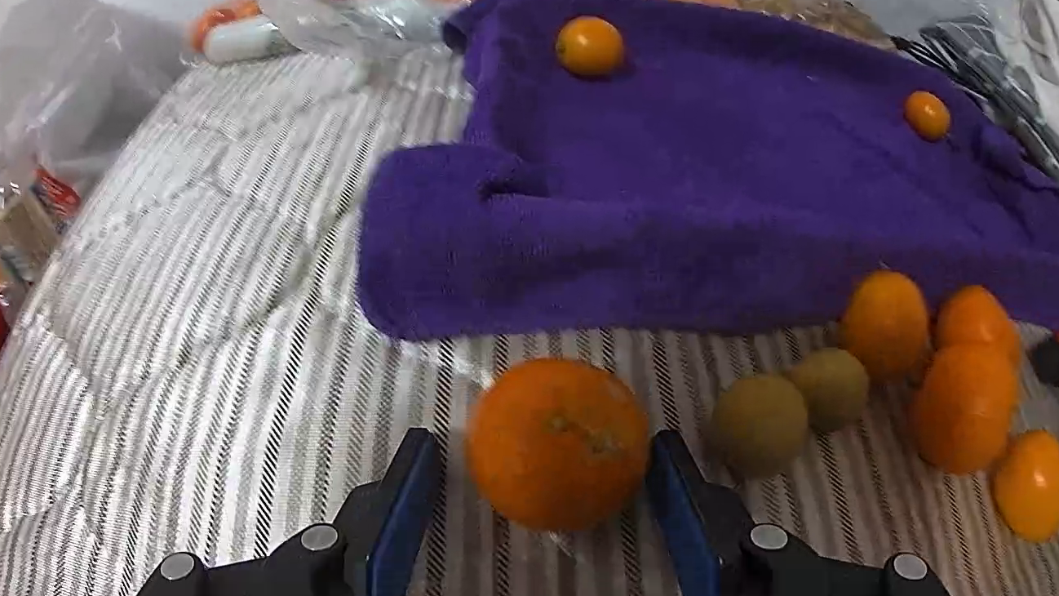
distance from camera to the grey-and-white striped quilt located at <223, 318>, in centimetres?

Depth: 14.7 centimetres.

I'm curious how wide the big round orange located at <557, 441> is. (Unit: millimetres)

About 39 millimetres across.

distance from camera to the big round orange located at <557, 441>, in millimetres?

Around 96 millimetres.

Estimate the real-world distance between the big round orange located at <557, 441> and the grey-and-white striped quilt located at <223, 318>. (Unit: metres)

approx 0.125 metres

